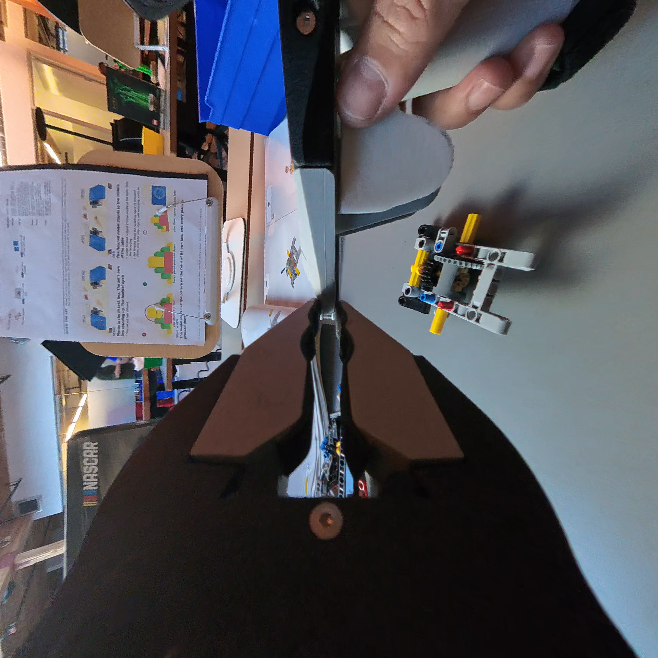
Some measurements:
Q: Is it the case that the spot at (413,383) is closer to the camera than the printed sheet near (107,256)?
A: yes
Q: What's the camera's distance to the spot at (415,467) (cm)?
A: About 6.3 cm.
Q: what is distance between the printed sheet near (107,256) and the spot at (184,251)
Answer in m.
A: Roughly 0.126 m in a straight line.
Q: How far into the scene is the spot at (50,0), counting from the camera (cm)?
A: That's 111.4 cm.
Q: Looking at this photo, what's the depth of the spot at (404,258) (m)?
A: Somewhere near 0.218 m.
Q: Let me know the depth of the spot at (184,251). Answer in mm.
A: Roughly 470 mm.
